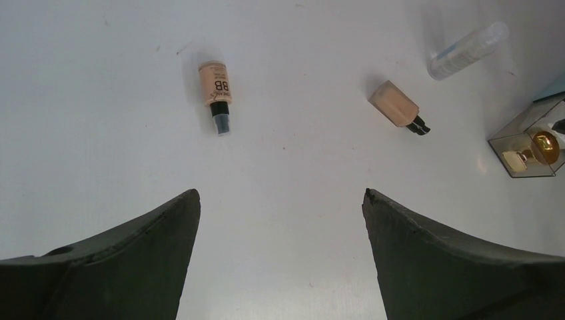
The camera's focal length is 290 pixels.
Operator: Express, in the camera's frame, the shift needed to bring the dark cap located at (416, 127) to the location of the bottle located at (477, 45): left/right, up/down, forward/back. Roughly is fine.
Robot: right by 7 cm / up by 11 cm / back by 4 cm
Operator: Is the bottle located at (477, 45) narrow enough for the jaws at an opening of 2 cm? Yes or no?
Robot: no
